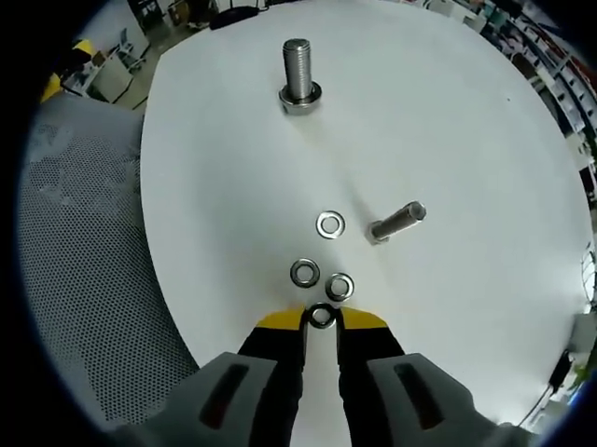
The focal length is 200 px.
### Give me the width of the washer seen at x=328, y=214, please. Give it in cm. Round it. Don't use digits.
two centimetres

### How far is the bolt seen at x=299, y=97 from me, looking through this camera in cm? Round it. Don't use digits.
fourteen centimetres

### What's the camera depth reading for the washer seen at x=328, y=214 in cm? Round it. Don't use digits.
fourteen centimetres

